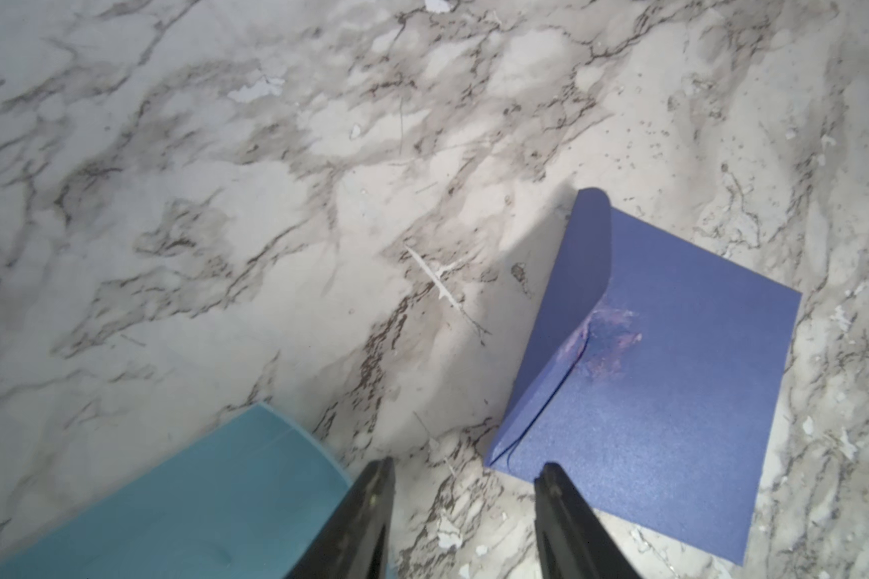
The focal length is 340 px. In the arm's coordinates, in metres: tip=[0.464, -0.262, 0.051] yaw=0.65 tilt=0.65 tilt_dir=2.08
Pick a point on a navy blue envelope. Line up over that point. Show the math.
Navy blue envelope: at (648, 385)
Going straight down, the gripper lands at: (451, 442)
Error right in the picture ~ 0.080 m
Error up in the picture ~ 0.018 m
Picture right, in the arm's axes = (cos(yaw), sin(yaw)) = (cos(0.65), sin(0.65)) = (0.796, 0.605)
Picture up, in the arm's axes = (-sin(yaw), cos(yaw)) = (-0.605, 0.796)
Move = error right * picture right + error up * picture up = 0.080 * (0.796, 0.605) + 0.018 * (-0.605, 0.796) = (0.053, 0.063) m
Target = tip + move = (0.464, -0.262) + (0.053, 0.063) = (0.517, -0.199) m
Distance to move = sqrt(0.053**2 + 0.063**2) = 0.082 m
Lined up already (within 0.02 m)? 0.082 >= 0.02, so no
